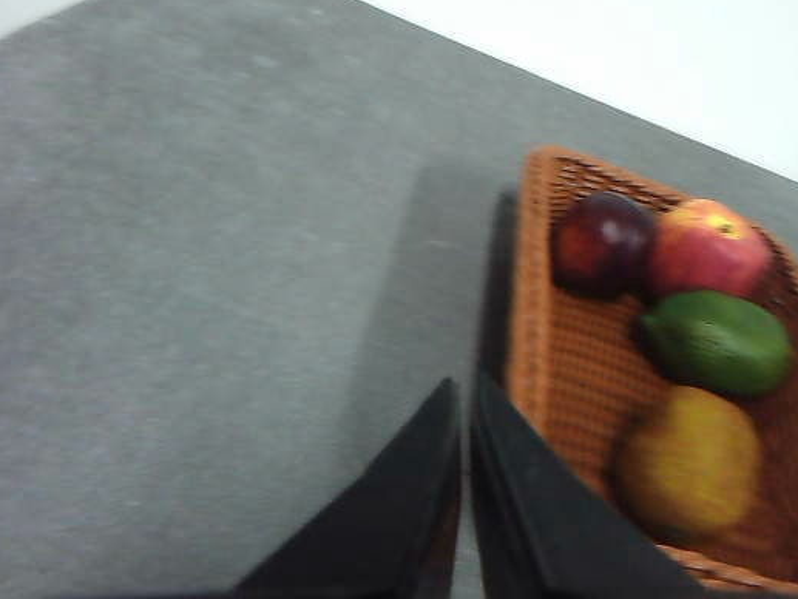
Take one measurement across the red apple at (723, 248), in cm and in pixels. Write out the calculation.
Real span ≈ 7.1 cm
Edges: (652, 247), (771, 249)
Apparent span = √((771 - 652)² + (249 - 247)²) = 119 px
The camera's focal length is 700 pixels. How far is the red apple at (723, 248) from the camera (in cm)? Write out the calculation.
Distance from the camera = focal length · real span / apparent span = 700 · 7.1 / 119 = 41.8 cm
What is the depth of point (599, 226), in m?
0.40
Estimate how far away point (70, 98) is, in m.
0.41
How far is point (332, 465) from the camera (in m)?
0.29
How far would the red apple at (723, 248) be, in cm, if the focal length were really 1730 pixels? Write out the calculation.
Distance from the camera = focal length · real span / apparent span = 1730 · 7.1 / 119 = 103.2 cm
